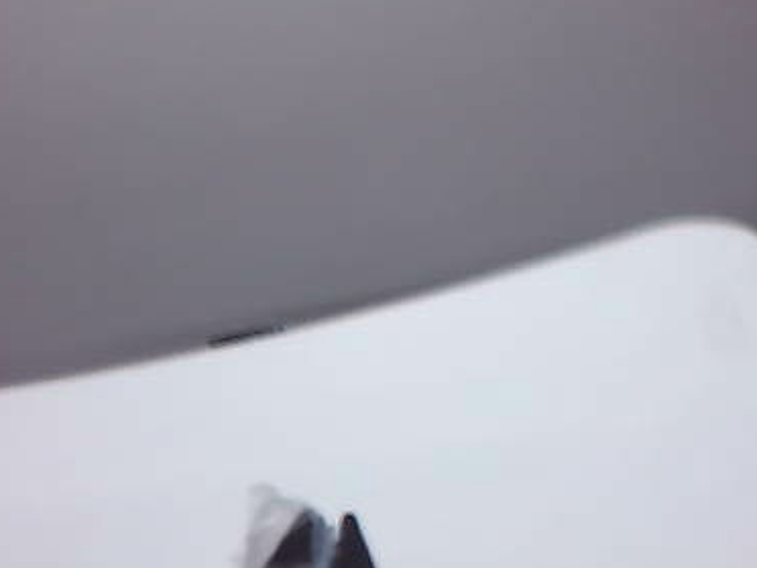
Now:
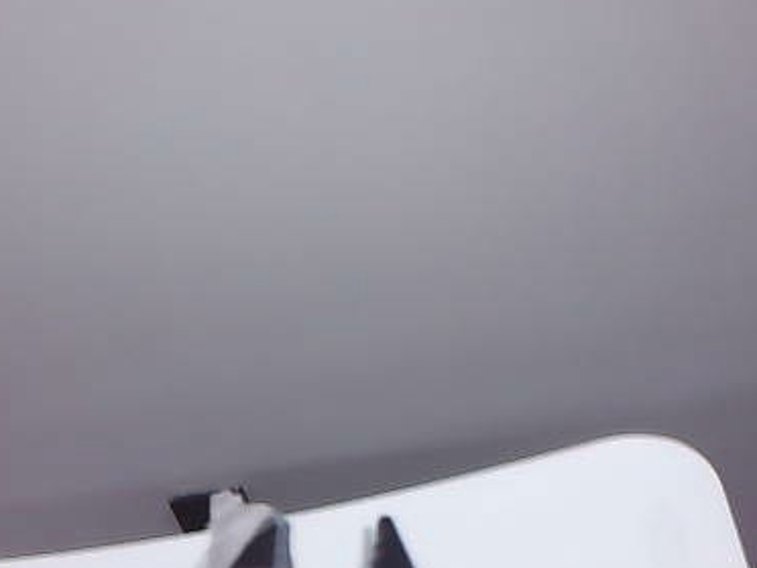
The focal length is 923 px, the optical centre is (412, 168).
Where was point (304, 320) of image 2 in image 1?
[331, 149]
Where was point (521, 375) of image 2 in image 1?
[565, 197]
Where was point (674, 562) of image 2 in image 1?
[734, 346]
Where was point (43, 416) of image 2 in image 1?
[76, 262]
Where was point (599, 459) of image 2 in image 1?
[647, 249]
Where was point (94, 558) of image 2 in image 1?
[113, 377]
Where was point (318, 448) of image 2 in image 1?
[357, 283]
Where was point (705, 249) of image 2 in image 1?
out of view
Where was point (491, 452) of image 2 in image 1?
hidden
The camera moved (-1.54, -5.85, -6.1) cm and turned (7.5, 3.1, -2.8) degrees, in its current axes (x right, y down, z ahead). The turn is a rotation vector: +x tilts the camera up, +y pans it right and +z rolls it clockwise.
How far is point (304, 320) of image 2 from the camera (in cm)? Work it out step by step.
In image 1: (331, 149)
Lens distortion: small
Without the rotation = (331, 149) rotated by (-7.5, -3.1, 2.8) degrees = (278, 265)
Disparity in y = 265 - 320 = -55 px
Pixels from centre = 265 - 168 = 97 px
Depth = (focal length × move down - pixels from centre × move ahead) / disparity = (923 × (-5.85) - 97 × (-6.1)) / (-55) = (-5399.55 - (-591.7)) / (-55) = -4807.85 / (-55) = 87.4 cm
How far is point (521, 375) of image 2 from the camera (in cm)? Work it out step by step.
In image 1: (565, 197)
Lens distortion: small
Without the rotation = (565, 197) rotated by (-7.5, -3.1, 2.8) degrees = (511, 325)
Disparity in y = 325 - 375 = -50 px
Pixels from centre = 325 - 168 = 157 px
Depth = (focal length × move down - pixels from centre × move ahead) / disparity = (923 × (-5.85) - 157 × (-6.1)) / (-50) = (-5399.55 - (-957.7)) / (-50) = -4441.85 / (-50) = 88.8 cm
